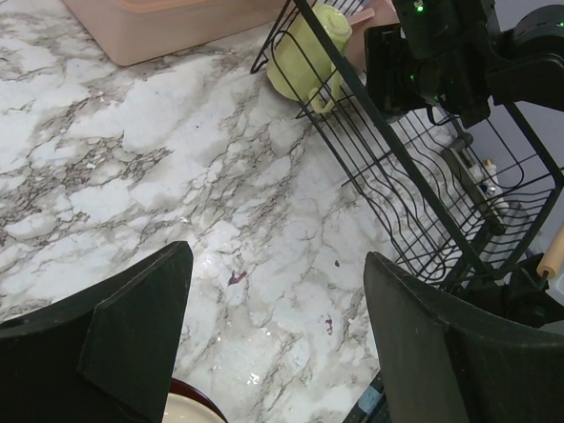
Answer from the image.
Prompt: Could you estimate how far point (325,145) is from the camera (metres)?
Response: 0.574 m

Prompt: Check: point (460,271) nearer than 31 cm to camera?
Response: No

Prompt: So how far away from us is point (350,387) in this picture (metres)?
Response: 0.449 m

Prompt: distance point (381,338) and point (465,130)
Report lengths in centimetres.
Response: 75.3 cm

